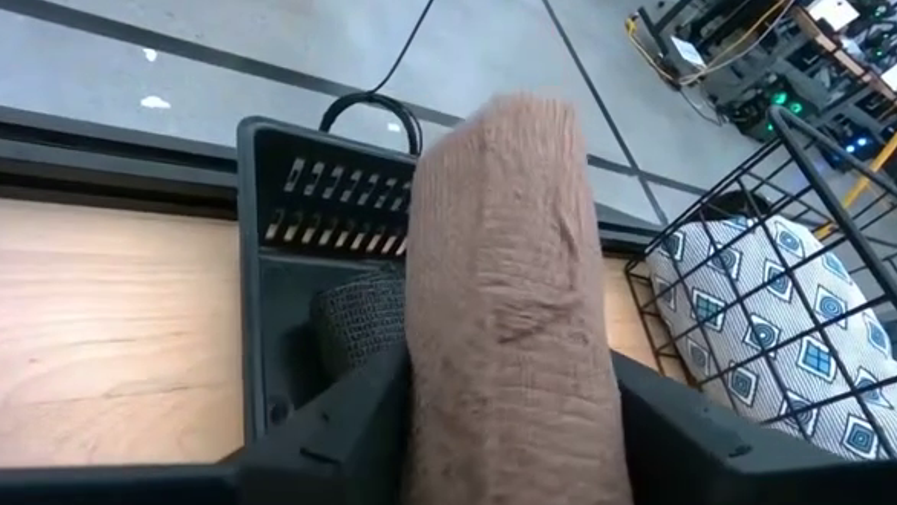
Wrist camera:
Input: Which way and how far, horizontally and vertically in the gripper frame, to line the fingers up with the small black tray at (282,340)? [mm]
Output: left: 66 millimeters; down: 25 millimeters
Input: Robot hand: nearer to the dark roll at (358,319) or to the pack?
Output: the dark roll
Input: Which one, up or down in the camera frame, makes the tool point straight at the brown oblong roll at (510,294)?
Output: up
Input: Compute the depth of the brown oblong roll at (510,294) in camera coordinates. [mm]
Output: 80 millimeters
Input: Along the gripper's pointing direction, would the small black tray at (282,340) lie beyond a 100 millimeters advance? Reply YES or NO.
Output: NO
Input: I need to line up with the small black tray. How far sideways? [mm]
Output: left: 66 millimeters
